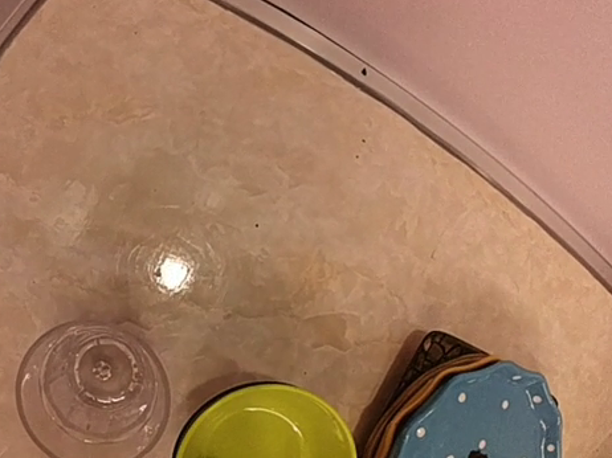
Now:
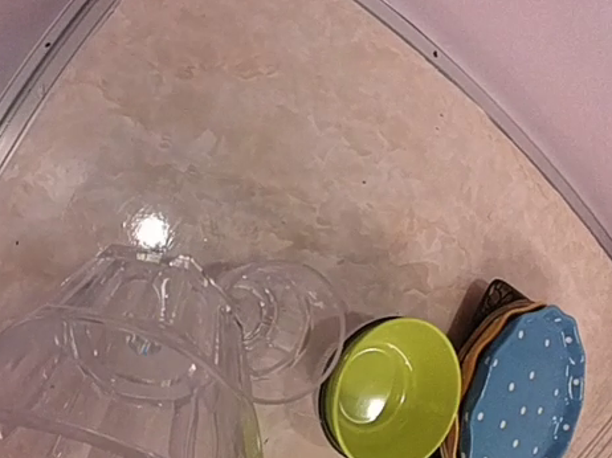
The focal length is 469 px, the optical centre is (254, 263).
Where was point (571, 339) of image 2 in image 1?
[540, 398]
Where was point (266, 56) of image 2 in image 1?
[143, 96]
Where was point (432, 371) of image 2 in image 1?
[325, 444]
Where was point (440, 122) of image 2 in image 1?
[361, 149]
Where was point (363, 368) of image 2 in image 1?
[242, 436]
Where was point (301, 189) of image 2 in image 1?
[178, 238]
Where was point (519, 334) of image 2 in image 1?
[460, 397]
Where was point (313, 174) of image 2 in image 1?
[193, 220]
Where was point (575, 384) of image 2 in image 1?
[549, 450]
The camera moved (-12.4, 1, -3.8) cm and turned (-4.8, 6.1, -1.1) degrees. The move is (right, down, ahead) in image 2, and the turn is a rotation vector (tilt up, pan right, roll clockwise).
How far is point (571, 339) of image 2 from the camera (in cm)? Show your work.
Same point in image 1: (540, 398)
Lens distortion: too large to triangulate
Depth ~ 40.1 cm
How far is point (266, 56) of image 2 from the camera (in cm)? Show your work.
Same point in image 1: (143, 96)
Lens distortion: too large to triangulate
Depth ~ 34.8 cm
